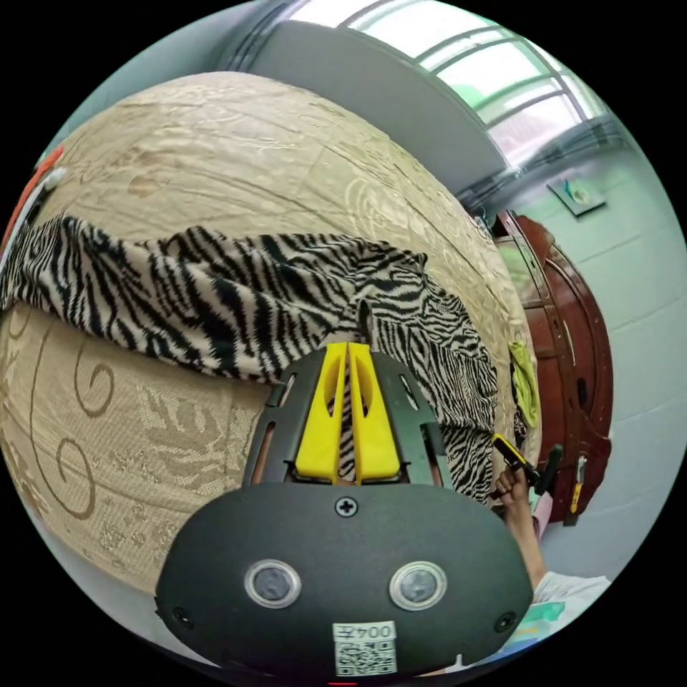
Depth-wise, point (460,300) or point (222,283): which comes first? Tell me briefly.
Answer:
point (222,283)
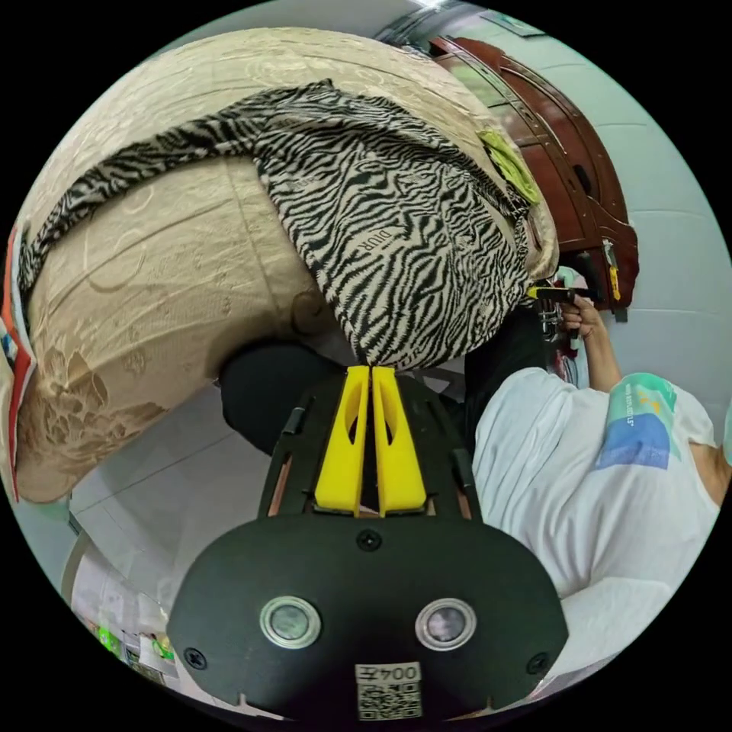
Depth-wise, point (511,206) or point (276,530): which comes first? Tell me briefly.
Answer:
point (276,530)
